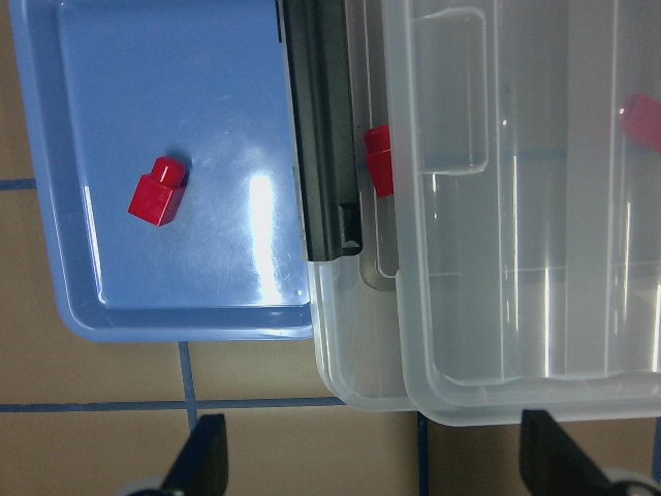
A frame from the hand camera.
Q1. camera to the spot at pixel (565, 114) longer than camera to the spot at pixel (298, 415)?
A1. nope

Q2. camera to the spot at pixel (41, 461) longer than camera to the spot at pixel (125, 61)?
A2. yep

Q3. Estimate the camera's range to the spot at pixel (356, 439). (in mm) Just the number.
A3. 498

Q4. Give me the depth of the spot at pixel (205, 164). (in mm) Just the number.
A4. 441

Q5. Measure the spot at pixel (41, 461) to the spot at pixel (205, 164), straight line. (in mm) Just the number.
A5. 380

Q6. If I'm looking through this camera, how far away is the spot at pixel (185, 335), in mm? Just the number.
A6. 454

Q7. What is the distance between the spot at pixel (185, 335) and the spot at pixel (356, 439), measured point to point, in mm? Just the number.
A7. 206

